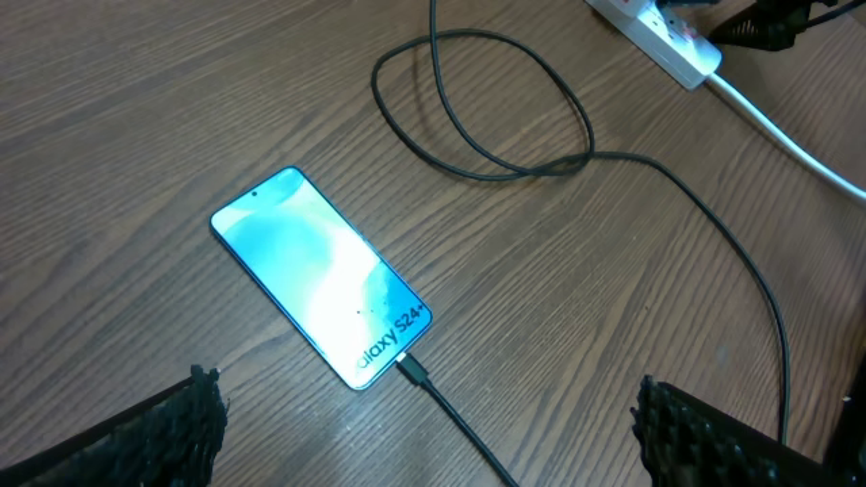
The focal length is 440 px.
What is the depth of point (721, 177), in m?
0.450
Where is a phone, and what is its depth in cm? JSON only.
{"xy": [349, 303], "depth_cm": 30.0}
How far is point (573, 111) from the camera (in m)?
0.433
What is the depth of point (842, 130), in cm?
53.4
